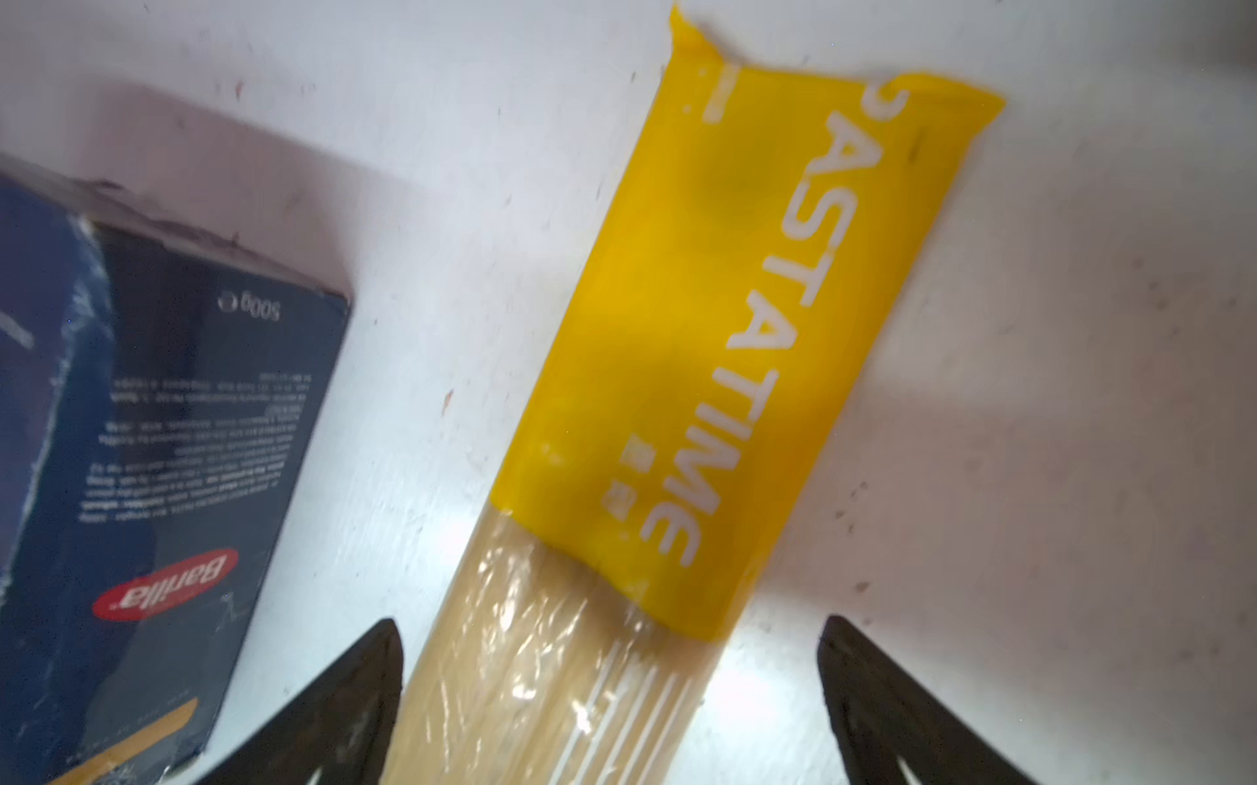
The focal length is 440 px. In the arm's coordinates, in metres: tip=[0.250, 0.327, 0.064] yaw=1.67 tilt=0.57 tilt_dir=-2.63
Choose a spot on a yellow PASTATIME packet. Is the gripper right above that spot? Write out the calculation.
Yellow PASTATIME packet: pixel (787, 178)
Going straight down, the gripper lands at: (624, 590)
Error right in the image ~ 0.044 m
Error up in the image ~ 0.102 m
Image right, in the arm's axes = (cos(yaw), sin(yaw)) = (cos(1.67), sin(1.67)) = (-0.099, 0.995)
Image up, in the arm's axes = (-sin(yaw), cos(yaw)) = (-0.995, -0.099)
Move = error right * image right + error up * image up = 0.044 * (-0.099, 0.995) + 0.102 * (-0.995, -0.099) = (-0.106, 0.034) m
New position = tip + move = (0.250, 0.327) + (-0.106, 0.034) = (0.144, 0.361) m
Length of the move = sqrt((-0.106)**2 + 0.034**2) = 0.111 m
Lined up (within 0.02 m)? 0.111 >= 0.02, so no
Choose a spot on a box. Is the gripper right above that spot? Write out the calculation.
Box: pixel (167, 345)
Going straight down, the gripper lands at: (624, 590)
Error right in the image ~ -0.118 m
Error up in the image ~ 0.063 m
Image right, in the arm's axes = (cos(yaw), sin(yaw)) = (cos(1.67), sin(1.67)) = (-0.099, 0.995)
Image up, in the arm's axes = (-sin(yaw), cos(yaw)) = (-0.995, -0.099)
Move = error right * image right + error up * image up = -0.118 * (-0.099, 0.995) + 0.063 * (-0.995, -0.099) = (-0.051, -0.124) m
New position = tip + move = (0.250, 0.327) + (-0.051, -0.124) = (0.199, 0.203) m
Length of the move = sqrt((-0.051)**2 + (-0.124)**2) = 0.134 m
Lined up (within 0.02 m)? 0.134 >= 0.02, so no
